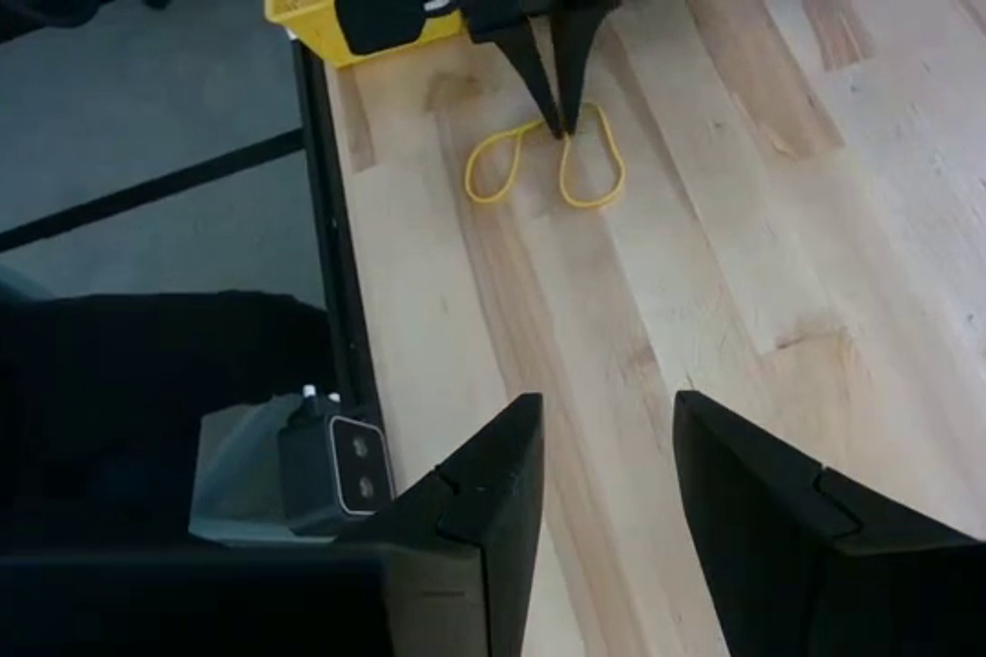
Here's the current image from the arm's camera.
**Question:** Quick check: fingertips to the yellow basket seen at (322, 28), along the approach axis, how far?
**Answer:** ~29cm

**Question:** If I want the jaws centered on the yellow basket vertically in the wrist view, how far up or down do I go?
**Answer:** 10cm up

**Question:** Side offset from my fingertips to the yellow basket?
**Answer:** 16cm left

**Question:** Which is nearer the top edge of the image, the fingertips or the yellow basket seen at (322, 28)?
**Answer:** the yellow basket seen at (322, 28)

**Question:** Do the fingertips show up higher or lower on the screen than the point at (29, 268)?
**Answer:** lower

